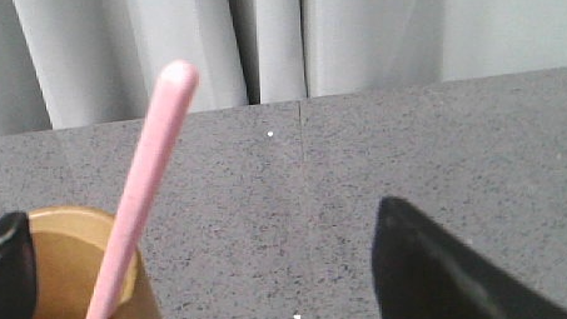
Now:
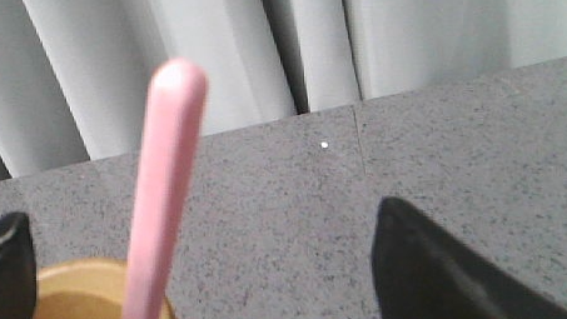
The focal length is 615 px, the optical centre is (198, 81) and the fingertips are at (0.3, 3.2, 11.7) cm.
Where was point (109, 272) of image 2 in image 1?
[87, 218]
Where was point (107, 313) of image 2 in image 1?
[80, 252]
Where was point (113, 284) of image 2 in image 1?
[89, 228]
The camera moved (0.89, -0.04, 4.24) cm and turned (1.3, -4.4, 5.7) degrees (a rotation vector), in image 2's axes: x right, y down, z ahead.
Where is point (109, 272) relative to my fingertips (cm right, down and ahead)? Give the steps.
Match in image 1: (87, 218)
Lens distortion: small
Without the rotation = (87, 218) rotated by (-1.3, 4.4, -5.7) degrees = (149, 239)
Parallax in x = 149 - 109 = 40 px
Pixels from centre = 149 - 198 = -49 px
Depth = (focal length × move right - pixels from centre × move ahead) / parallax = (615 × 0.89 - (-49) × 4.24) / 40 = (547.35 - (-207.76)) / 40 = 755.11 / 40 = 18.9 cm
Right of the camera = (x - centre x) × depth / focal length = (109 - 198) × 18.9 / 615 = -2.7 cm
Down from the camera = (y - centre y) × depth / focal length = (272 - 81) × 18.9 / 615 = 5.9 cm
Offset = (right, down, depth) - fingertips = (-2.7, 5.9, 18.9) - (0.3, 3.2, 11.7) = (-3.0, 2.7, 7.2) cm
Between the fingers? no
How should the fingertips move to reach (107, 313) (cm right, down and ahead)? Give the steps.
Match in image 1: (80, 252)
Lens distortion: small
Without the rotation = (80, 252) rotated by (-1.3, 4.4, -5.7) degrees = (146, 274)
Parallax in x = 146 - 107 = 39 px
Pixels from centre = 146 - 198 = -52 px
Depth = (focal length × move right - pixels from centre × move ahead) / parallax = (615 × 0.89 - (-52) × 4.24) / 39 = (547.35 - (-220.48)) / 39 = 767.83 / 39 = 19.7 cm
Right of the camera = (x - centre x) × depth / focal length = (107 - 198) × 19.7 / 615 = -2.9 cm
Down from the camera = (y - centre y) × depth / focal length = (313 - 81) × 19.7 / 615 = 7.4 cm
Offset = (right, down, depth) - fingertips = (-2.9, 7.4, 19.7) - (0.3, 3.2, 11.7) = (-3.2, 4.2, 8.0) cm
Between the fingers? no
